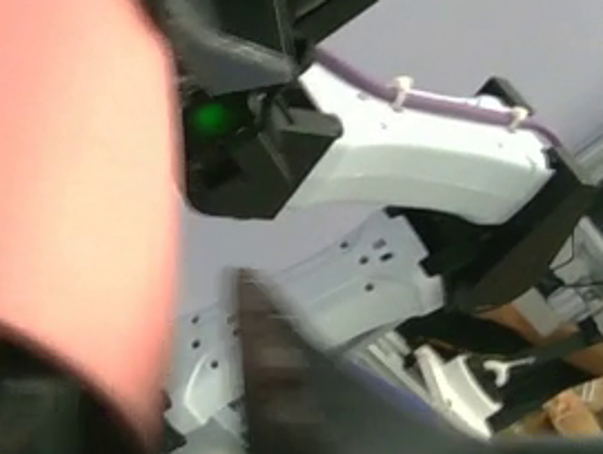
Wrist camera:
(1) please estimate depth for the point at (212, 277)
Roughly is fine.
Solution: 0.93 m
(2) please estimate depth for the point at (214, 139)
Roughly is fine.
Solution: 0.34 m
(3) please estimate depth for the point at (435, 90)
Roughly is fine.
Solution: 0.82 m
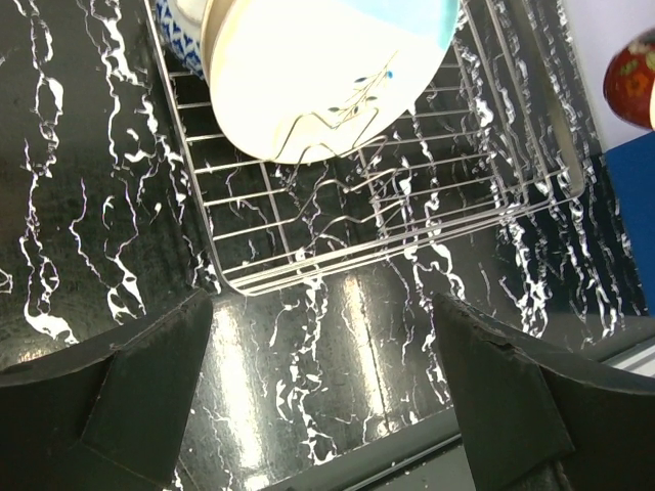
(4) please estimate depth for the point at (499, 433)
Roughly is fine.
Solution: 0.09 m
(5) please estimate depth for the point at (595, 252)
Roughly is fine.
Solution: 0.60 m
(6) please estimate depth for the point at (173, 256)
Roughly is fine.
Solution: 0.34 m
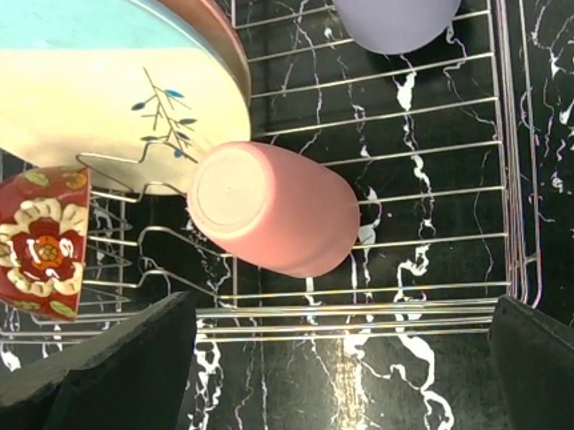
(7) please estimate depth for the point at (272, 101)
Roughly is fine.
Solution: 0.43 m
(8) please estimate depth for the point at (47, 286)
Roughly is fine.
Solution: 0.35 m
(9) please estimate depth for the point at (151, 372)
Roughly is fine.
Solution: 0.12 m
